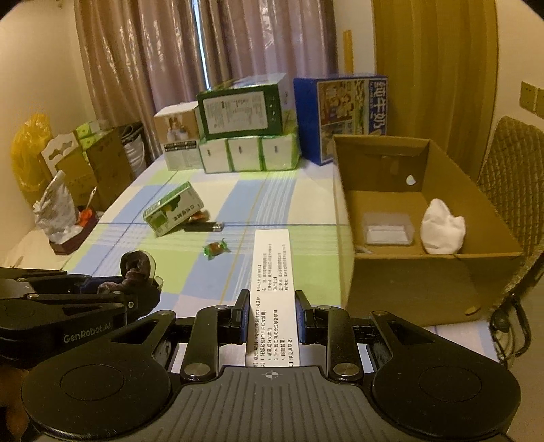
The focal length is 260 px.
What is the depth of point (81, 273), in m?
0.42
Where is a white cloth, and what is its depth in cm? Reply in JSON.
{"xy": [442, 227], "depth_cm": 33.5}
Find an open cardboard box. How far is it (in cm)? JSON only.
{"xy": [408, 275], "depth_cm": 21.8}
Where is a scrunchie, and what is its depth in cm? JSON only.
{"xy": [135, 267], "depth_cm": 18.6}
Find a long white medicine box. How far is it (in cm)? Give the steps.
Pixel: (273, 272)
Endpoints: (250, 298), (294, 298)
Span in the image = 294 − 250 = 44 px
Physical span ≈ 2.3 cm
Distance from the camera = focal length × physical span ÷ span in the image = 260 × 2.3 ÷ 44 = 13.6 cm
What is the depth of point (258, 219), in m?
0.49
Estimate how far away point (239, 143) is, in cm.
60.3
